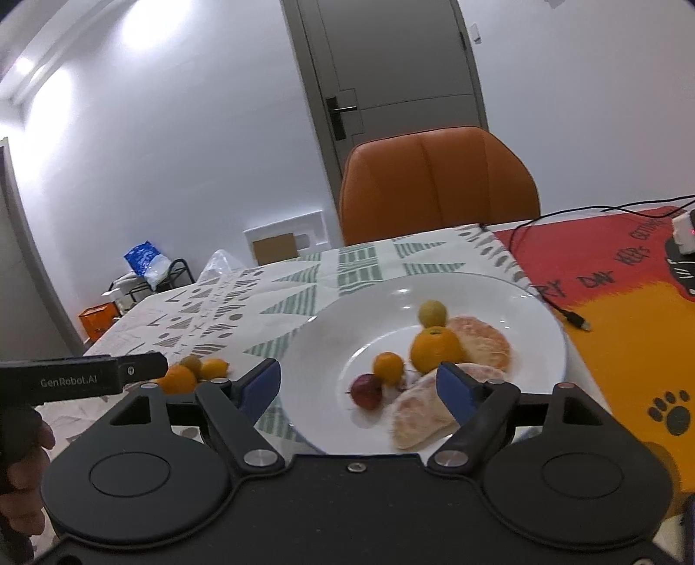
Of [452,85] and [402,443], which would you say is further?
[452,85]

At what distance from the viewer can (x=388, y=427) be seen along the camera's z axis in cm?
20.0

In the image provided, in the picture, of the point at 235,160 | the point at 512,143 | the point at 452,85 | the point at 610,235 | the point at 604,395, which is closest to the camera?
the point at 604,395

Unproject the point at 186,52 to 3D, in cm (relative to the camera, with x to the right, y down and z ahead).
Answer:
(-97.5, -134.2, 130.2)

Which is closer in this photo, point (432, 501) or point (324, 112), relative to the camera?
point (432, 501)

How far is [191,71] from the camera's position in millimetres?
1360

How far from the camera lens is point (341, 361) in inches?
10.61

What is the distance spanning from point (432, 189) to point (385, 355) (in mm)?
615

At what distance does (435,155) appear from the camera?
0.741 m

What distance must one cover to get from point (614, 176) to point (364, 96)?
1.240 metres

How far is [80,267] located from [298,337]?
2727 mm

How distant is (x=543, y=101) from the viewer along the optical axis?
891 millimetres

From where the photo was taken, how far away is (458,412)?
10.4 cm

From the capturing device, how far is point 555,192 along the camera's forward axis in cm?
103.8

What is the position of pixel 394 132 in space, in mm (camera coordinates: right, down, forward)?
(193, -796, 1534)

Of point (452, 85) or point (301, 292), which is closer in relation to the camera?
point (301, 292)

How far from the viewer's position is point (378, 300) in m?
0.307

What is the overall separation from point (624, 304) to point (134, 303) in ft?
8.255

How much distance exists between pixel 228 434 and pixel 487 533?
5.6 cm

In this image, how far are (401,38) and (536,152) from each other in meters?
0.912

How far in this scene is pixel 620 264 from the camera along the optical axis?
1.015ft

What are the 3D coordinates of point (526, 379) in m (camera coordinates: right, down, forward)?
(0.114, 0.062, 0.191)

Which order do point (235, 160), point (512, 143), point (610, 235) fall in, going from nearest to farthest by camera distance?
1. point (610, 235)
2. point (512, 143)
3. point (235, 160)
